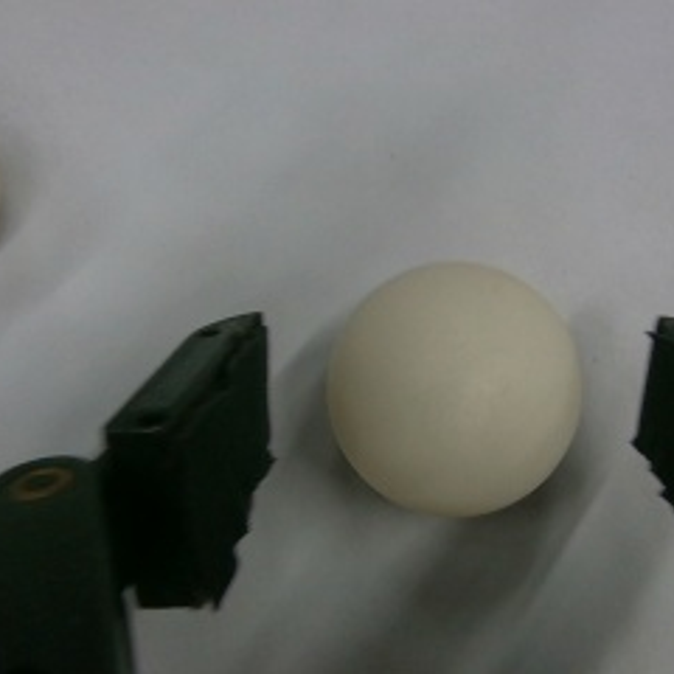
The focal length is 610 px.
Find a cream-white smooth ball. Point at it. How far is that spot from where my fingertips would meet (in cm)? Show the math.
Where the fingertips would meet: at (453, 378), depth ≈ 11.4 cm
Cream-white smooth ball: at (453, 372), depth ≈ 8.2 cm
Forward = object depth − fingertip depth = 8.2 − 11.4 = -3.2 cm
Right of the fingertips ≈ -0.3 cm
Down from the fingertips ≈ -0.3 cm
Distance = √(forward² + right² + down²) = √((-3.2)² + (-0.3)² + (-0.3)²) = 3.2 cm
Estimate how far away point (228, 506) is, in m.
0.077
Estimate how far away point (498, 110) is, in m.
0.141
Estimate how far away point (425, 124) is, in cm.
13.9
